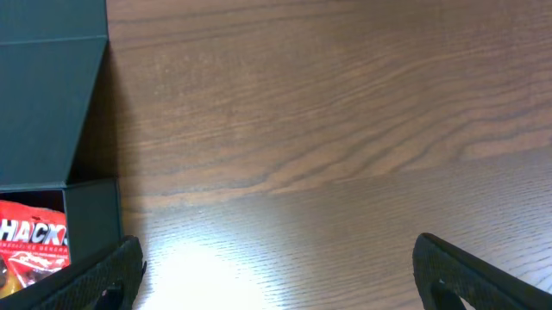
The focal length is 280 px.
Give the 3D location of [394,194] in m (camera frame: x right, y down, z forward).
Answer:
(0.140, 0.047, 0.323)

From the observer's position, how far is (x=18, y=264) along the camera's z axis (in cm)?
26.6

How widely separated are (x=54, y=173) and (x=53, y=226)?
0.062 meters

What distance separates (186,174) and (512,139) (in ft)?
1.240

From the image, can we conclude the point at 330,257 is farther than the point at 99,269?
Yes

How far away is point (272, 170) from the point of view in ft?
1.072

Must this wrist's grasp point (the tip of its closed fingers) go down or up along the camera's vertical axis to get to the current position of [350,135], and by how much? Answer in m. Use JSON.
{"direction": "up", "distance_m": 0.056}

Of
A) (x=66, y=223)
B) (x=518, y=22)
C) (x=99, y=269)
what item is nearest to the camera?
(x=99, y=269)

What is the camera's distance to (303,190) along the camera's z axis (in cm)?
32.6

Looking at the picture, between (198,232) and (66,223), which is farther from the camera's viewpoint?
(198,232)

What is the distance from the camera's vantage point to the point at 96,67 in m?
0.302

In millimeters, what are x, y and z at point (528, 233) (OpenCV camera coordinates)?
(294, 92, 319)

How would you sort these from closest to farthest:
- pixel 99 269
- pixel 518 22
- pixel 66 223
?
pixel 99 269, pixel 66 223, pixel 518 22

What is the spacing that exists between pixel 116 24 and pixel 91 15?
32 mm

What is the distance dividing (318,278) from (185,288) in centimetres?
16.0

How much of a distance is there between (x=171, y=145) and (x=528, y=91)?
41.3cm

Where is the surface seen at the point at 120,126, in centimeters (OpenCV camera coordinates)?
(-18.2, -3.3, 33.1)

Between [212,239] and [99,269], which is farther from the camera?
[212,239]

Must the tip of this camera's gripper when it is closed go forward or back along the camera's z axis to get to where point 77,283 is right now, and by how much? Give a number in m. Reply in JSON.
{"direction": "back", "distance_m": 0.027}

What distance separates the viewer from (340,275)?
0.329 m

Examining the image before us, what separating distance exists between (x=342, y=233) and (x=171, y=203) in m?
0.206

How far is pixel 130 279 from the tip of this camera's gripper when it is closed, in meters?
0.047

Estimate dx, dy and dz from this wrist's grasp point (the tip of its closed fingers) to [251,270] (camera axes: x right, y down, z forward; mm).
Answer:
(-26, 105, 237)

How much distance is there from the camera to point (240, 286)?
333 millimetres

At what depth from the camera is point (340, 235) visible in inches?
12.88

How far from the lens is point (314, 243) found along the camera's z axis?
328 millimetres

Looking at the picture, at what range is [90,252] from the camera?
27.2 cm
